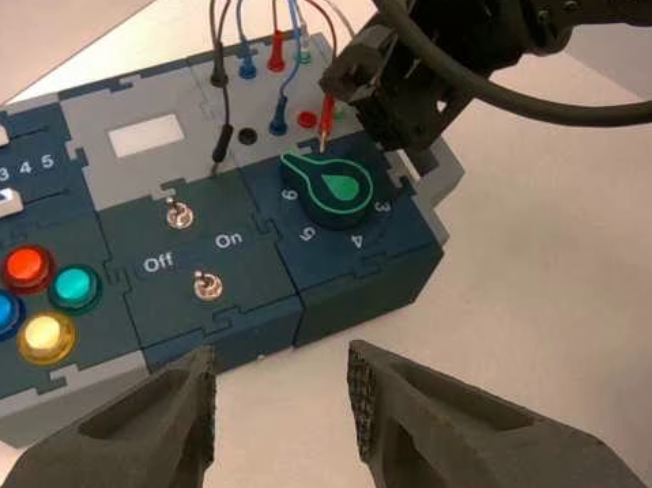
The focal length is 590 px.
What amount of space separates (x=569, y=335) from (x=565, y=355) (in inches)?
0.71

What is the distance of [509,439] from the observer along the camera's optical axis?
8.8 cm

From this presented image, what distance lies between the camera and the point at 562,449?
85mm

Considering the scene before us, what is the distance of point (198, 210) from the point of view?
381 millimetres

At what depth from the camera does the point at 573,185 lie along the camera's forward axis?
1.813 ft

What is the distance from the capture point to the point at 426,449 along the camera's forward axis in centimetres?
9.7

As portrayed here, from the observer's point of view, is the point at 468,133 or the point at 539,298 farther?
the point at 468,133

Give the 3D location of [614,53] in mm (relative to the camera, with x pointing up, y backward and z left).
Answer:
(182, -612, -272)

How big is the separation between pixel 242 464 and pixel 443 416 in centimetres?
33.0

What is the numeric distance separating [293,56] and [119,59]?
0.196 m

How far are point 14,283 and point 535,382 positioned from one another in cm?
37.0

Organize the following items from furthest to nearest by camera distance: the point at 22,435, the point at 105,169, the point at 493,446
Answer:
the point at 105,169 → the point at 22,435 → the point at 493,446

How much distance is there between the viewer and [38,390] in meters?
0.310

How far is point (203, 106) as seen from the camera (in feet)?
1.388

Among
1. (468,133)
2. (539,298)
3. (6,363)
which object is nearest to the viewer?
(6,363)

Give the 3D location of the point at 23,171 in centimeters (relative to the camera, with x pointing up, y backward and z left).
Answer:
(4.9, -37.4, 20.2)

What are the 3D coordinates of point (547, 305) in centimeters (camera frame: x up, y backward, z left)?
(-4.9, -49.0, -17.2)

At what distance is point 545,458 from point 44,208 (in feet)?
1.167

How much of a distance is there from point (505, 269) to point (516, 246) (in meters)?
0.025

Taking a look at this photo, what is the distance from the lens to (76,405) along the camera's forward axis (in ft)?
1.105

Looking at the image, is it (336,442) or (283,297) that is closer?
(283,297)

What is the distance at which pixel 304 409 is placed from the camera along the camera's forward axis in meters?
0.418
